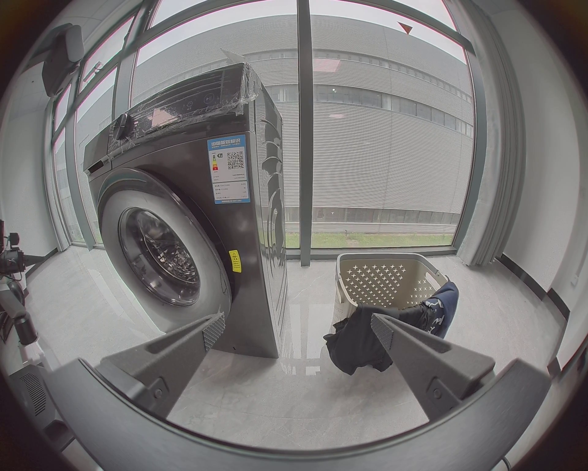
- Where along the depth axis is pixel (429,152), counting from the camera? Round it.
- 85 centimeters
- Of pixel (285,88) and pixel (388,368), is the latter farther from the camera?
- No
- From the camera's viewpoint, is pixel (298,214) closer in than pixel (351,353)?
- No
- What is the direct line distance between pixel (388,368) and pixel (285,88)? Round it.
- 142 centimeters
